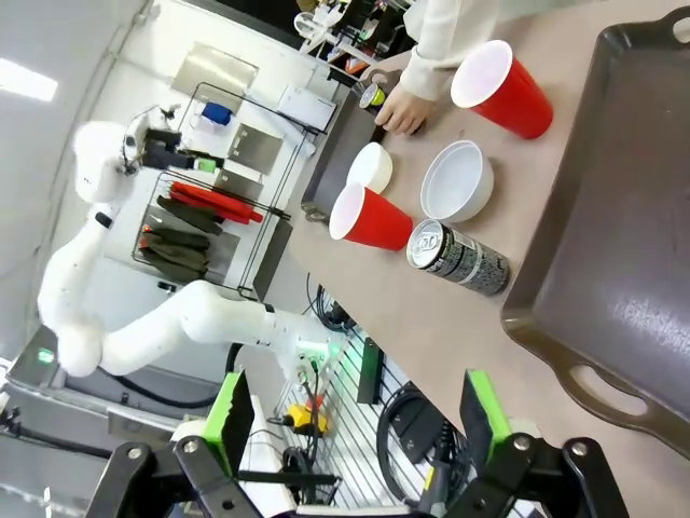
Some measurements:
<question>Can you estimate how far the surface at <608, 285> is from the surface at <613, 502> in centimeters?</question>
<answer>About 30 centimeters.</answer>
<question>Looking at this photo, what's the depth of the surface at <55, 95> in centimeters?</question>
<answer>About 271 centimeters.</answer>
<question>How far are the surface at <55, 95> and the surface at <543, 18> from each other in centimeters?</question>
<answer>About 399 centimeters.</answer>
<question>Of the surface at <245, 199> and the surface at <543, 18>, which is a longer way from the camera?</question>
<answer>The surface at <245, 199>.</answer>
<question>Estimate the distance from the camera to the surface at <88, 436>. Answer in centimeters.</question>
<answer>About 285 centimeters.</answer>
